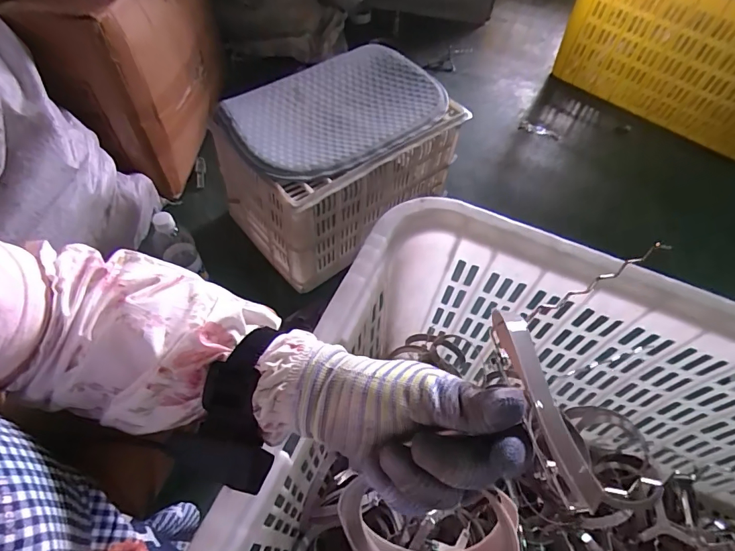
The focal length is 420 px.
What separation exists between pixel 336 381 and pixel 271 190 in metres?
0.593

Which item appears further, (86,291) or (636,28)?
(636,28)

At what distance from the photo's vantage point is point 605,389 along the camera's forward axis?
2.284 ft

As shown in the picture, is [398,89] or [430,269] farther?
[398,89]

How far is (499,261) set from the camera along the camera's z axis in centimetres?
58.1

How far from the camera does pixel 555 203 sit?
1366 millimetres

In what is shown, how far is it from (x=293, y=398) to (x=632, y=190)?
1.500 m

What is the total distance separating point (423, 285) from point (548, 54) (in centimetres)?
150.6

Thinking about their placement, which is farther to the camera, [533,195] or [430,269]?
[533,195]

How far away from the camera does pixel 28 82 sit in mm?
692

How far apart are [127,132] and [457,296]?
0.784 metres

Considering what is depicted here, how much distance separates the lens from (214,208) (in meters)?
1.151

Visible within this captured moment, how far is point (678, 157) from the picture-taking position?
1325 mm

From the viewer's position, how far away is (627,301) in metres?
0.533

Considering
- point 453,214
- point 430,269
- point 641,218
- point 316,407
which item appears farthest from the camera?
point 641,218

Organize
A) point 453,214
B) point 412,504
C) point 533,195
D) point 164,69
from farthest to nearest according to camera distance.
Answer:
point 533,195 → point 164,69 → point 453,214 → point 412,504

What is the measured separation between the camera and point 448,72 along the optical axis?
1660 millimetres

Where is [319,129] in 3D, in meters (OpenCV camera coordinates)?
(-0.107, -0.324, 0.941)

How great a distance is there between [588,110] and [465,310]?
1.244 meters

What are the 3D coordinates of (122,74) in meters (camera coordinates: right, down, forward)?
(-0.479, -0.392, 0.826)

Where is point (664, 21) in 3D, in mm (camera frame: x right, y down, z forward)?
(912, -780, 1297)

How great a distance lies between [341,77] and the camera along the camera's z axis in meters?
1.018

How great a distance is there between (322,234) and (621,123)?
1197 millimetres
